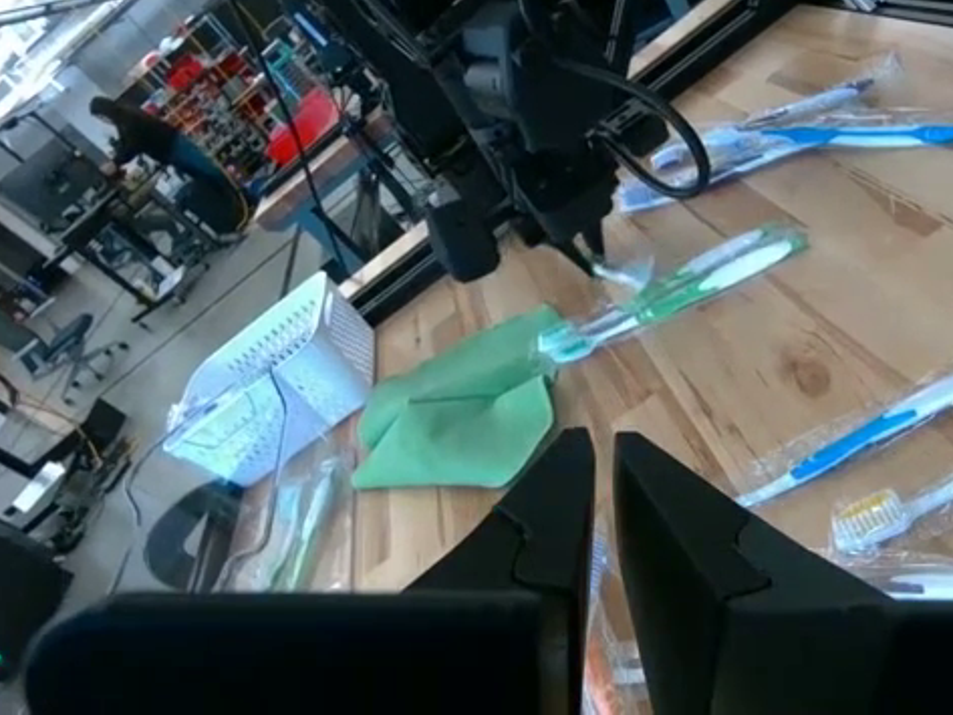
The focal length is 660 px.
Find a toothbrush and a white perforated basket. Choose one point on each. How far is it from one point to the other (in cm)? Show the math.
Toothbrush: at (879, 516), depth ~ 26.9 cm
White perforated basket: at (307, 345), depth ~ 56.0 cm
Offset across the image ~ 35.2 cm
Depth offset = 56.0 - 26.9 = 29.1 cm
Straight-line distance = sqrt(offset across the image**2 + depth offset**2) = sqrt(35.2**2 + 29.1**2) = 45.7 cm
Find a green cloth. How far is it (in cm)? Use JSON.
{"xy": [458, 415], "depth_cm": 47.8}
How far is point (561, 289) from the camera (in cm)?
54.7
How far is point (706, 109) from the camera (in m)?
0.607
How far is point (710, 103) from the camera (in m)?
0.611
